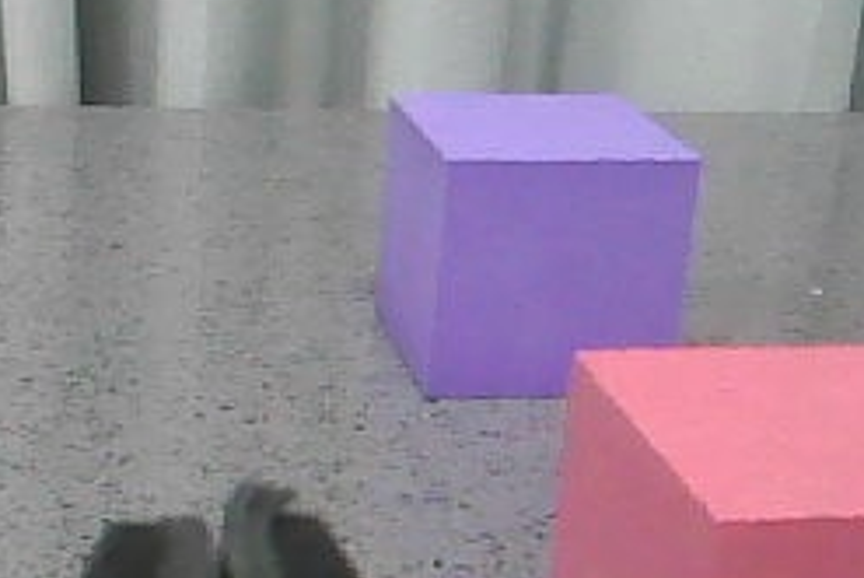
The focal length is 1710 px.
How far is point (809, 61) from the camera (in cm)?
67.3
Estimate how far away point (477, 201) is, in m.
0.390
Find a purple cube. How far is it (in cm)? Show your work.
Position in the image: (536, 204)
Edge pixels: (383, 241), (691, 249)
Span in pixels = √((691 − 383)² + (249 − 241)²) = 308 px
Actual span ≈ 7.7 cm
Distance = focal length × actual span ÷ span in pixels = 1710 × 7.7 ÷ 308 = 42.8 cm
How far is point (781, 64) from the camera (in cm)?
67.5
